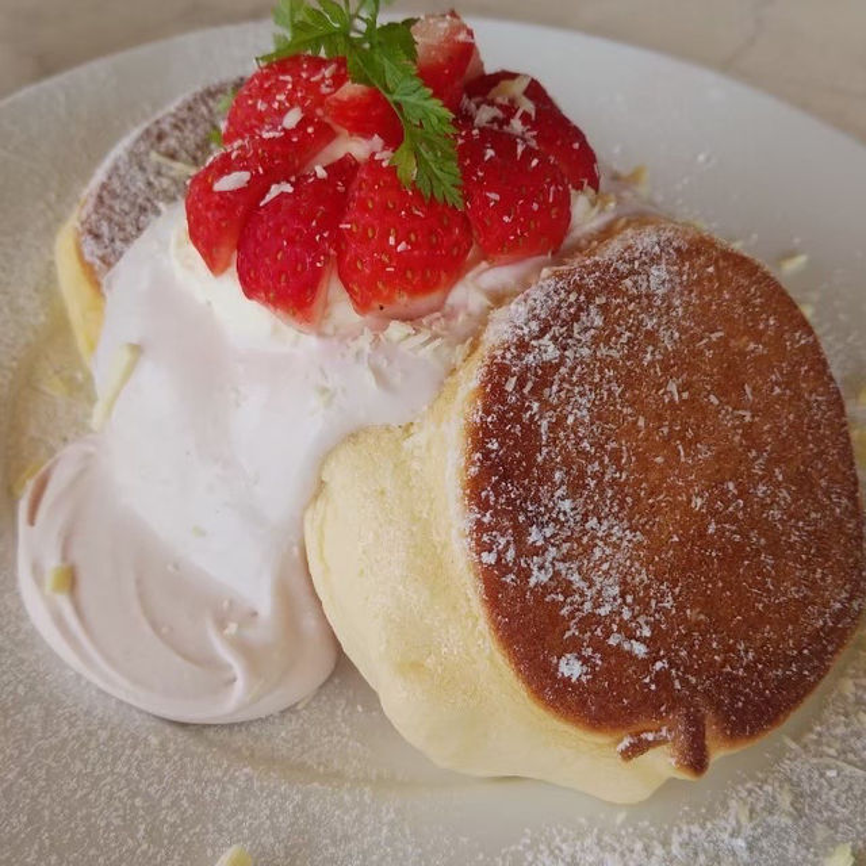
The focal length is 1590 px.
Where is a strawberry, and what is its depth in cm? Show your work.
Pixel: (295, 242)
Edges: (269, 306), (347, 154)
Span in pixels = √((347 - 269)² + (306 - 154)²) = 171 px
Physical span ≈ 3.4 cm
Depth = focal length × physical span / span in pixels = 1590 × 3.4 / 171 = 31.6 cm
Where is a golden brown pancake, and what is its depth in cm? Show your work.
Pixel: (131, 202)
Edges: (66, 310), (221, 83)
Span in pixels = √((221 - 66)² + (310 - 83)²) = 275 px
Physical span ≈ 6.9 cm
Depth = focal length × physical span / span in pixels = 1590 × 6.9 / 275 = 39.9 cm
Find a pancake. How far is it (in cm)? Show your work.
Pixel: (606, 524)
Edges: (412, 739), (797, 309)
Span in pixels = √((797 - 412)² + (739 - 309)²) = 577 px
Physical span ≈ 11.8 cm
Depth = focal length × physical span / span in pixels = 1590 × 11.8 / 577 = 32.5 cm
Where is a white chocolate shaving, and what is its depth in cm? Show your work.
Pixel: (115, 382)
Edges: (95, 429), (133, 343)
Span in pixels = √((133 - 95)² + (429 - 343)²) = 94 px
Physical span ≈ 2.1 cm
Depth = focal length × physical span / span in pixels = 1590 × 2.1 / 94 = 35.5 cm
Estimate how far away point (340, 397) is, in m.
0.327
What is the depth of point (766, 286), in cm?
35.2
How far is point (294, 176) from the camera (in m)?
0.330
